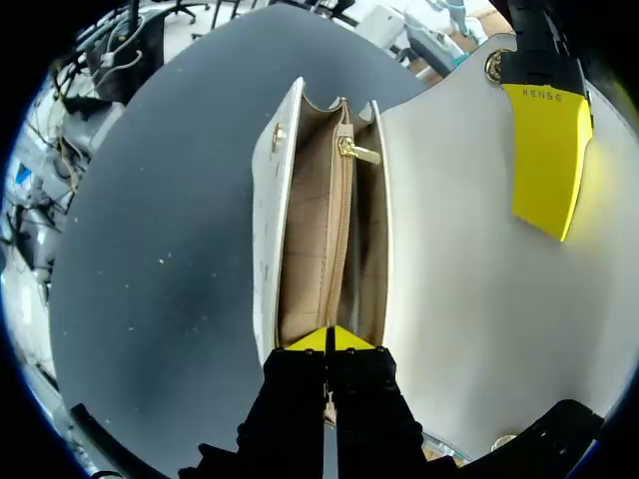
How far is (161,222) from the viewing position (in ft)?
0.472

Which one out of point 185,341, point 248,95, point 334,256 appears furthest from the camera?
point 248,95

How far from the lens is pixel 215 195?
171 mm

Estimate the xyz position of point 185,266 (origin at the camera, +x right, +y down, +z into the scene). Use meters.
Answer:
(-0.127, 0.016, 0.152)

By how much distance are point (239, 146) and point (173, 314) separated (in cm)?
17.5

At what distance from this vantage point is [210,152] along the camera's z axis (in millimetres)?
170

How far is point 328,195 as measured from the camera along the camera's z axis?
0.330ft

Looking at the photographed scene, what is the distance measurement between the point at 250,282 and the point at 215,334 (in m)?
0.060

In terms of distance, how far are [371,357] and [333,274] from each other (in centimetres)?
4.4

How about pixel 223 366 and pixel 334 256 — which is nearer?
pixel 334 256

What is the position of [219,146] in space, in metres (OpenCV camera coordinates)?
(-0.113, -0.103, 0.175)

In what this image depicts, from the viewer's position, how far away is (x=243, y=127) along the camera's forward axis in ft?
0.616

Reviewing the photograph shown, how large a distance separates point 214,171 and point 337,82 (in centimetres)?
24.5

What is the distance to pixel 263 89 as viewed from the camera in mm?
201

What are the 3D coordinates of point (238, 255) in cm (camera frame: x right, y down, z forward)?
(-8.3, 0.7, 17.7)

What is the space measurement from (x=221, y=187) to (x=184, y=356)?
6.40 inches

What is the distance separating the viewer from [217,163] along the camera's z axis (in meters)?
0.173

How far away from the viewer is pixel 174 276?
0.146m

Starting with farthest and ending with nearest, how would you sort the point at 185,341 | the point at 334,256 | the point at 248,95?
the point at 248,95, the point at 185,341, the point at 334,256

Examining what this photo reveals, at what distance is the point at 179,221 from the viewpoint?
0.153 meters

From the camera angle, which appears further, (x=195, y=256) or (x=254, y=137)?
(x=254, y=137)

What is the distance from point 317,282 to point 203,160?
16.9cm

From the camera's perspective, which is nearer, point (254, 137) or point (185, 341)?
point (185, 341)
